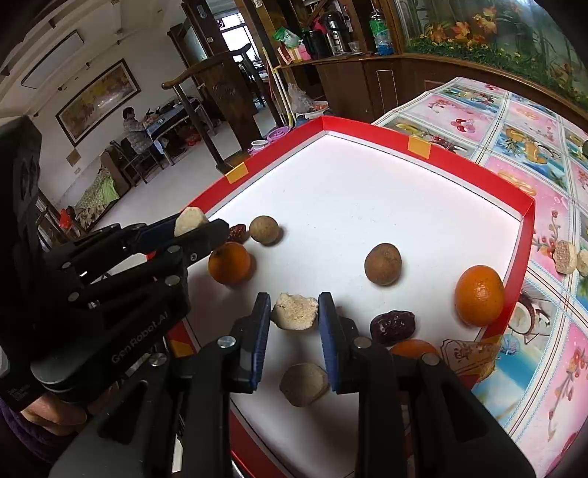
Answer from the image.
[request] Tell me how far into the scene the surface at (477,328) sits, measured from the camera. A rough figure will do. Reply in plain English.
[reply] In camera coordinates, the surface at (477,328) has a depth of 95 millimeters.
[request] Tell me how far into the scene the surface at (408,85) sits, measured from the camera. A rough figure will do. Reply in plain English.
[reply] In camera coordinates, the surface at (408,85) has a depth of 1028 millimeters.
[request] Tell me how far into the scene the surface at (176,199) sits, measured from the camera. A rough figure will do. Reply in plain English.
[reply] In camera coordinates, the surface at (176,199) has a depth of 2140 millimeters.
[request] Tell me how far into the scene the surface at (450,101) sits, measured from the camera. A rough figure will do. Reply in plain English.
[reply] In camera coordinates, the surface at (450,101) has a depth of 282 millimeters.
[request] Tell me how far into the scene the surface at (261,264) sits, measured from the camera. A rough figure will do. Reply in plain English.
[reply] In camera coordinates, the surface at (261,264) has a depth of 174 millimeters.
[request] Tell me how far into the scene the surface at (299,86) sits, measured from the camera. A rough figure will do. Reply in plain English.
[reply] In camera coordinates, the surface at (299,86) has a depth of 1667 millimeters.
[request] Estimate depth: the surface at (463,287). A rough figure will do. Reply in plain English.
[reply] The distance between the lens and the surface at (463,287) is 97 millimeters.
